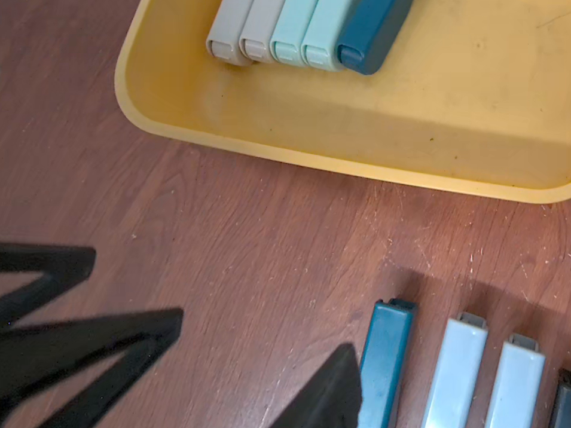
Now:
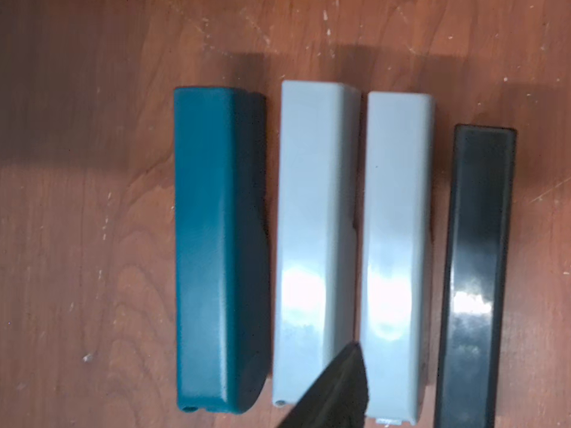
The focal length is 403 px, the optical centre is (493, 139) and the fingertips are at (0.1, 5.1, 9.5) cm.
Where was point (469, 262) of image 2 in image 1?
out of view
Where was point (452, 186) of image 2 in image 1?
[550, 423]
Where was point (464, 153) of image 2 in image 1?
[563, 406]
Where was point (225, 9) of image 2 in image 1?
[405, 236]
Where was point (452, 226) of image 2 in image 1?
out of view
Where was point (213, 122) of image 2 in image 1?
[394, 330]
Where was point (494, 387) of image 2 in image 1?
out of view
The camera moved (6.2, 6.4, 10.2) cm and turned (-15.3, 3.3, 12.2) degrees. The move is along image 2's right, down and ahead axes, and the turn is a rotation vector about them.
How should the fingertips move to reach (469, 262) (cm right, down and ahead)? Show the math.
Match in image 1: out of view, so can't triangulate
Depth by eye ≈ 16.6 cm
Right of the camera ≈ -1.0 cm
Down from the camera ≈ 4.7 cm
Offset = (right, down, depth) − fingertips = (-1.0, 4.7, 16.6) − (0.1, 5.1, 9.5) = (-1.1, -0.4, 7.1) cm
Between the fingers? no
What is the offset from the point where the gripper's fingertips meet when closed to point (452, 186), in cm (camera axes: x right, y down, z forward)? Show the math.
Match in image 1: (550, 423)
Lens distortion: small
With the camera's turn undone = (550, 423) rotated by (15.3, -3.3, -12.2) degrees = (561, 271)
Disparity in x = 561 − 452 = 109 px
Pixels from centre = 561 − 493 = 68 px
Depth = (focal length × move right − pixels from centre × move ahead) / disparity = (403 × 6.2 − 68 × 10.2) / 109 = (2498.6 − 693.6) / 109 = 1805 / 109 = 16.6 cm
Right of the camera = (x − centre x) × depth / focal length = (452 − 493) × 16.6 / 403 = -1.7 cm
Down from the camera = (y − centre y) × depth / focal length = (186 − 139) × 16.6 / 403 = 1.9 cm
Offset = (right, down, depth) − fingertips = (-1.7, 1.9, 16.6) − (0.1, 5.1, 9.5) = (-1.8, -3.2, 7.1) cm
Between the fingers? no
